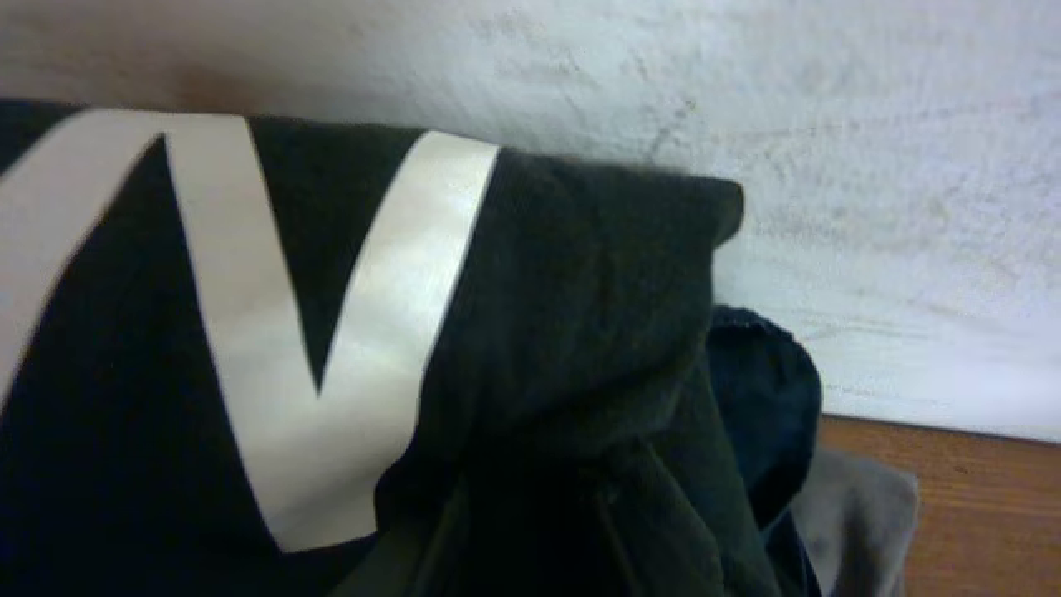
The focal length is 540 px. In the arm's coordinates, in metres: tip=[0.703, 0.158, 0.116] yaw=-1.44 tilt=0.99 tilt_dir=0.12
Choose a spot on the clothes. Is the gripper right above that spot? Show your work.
Clothes: at (547, 334)
Spot straight below the gripper: (526, 490)
Gap right in the picture ≈ 0.003 m
Gap up in the picture ≈ 0.022 m
Picture right, in the arm's axes = (cos(yaw), sin(yaw)) = (cos(-1.44), sin(-1.44)) = (0.130, -0.991)
Picture up, in the arm's axes = (-sin(yaw), cos(yaw)) = (0.991, 0.130)
Move = gap right × picture right + gap up × picture up = 0.003 × (0.130, -0.991) + 0.022 × (0.991, 0.130) = (0.022, 0.000) m
Goal = tip + move = (0.703, 0.158) + (0.022, 0.000) = (0.725, 0.158) m
Distance to move = √(0.022² + 0.000²) = 0.022 m
Lined up (within 0.02 m)? 0.022 ≥ 0.02, so no
